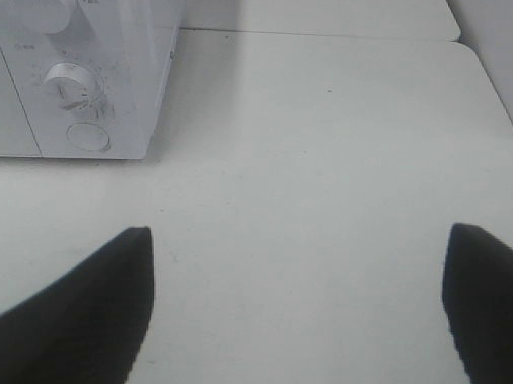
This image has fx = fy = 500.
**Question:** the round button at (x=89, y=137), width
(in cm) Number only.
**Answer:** 4

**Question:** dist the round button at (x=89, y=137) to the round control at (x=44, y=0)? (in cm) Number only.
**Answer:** 15

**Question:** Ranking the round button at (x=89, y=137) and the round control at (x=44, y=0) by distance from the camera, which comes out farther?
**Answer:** round button

